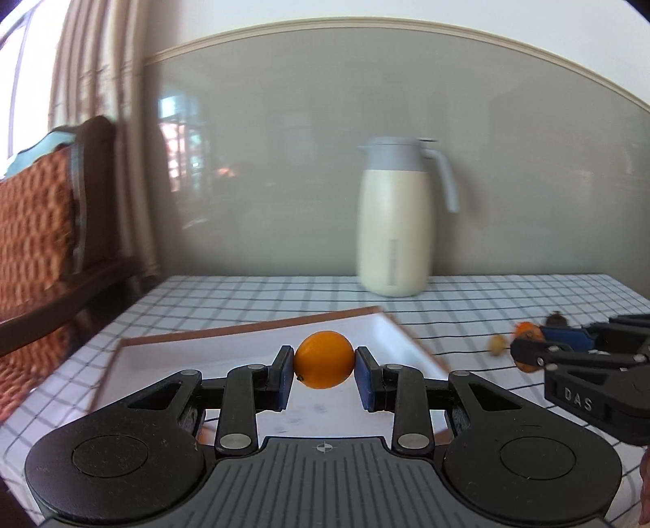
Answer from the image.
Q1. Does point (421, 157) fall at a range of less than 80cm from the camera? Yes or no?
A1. yes

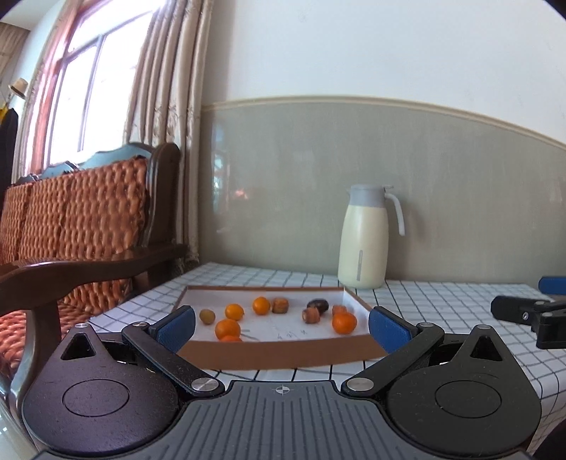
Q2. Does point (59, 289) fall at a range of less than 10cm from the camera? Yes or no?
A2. no

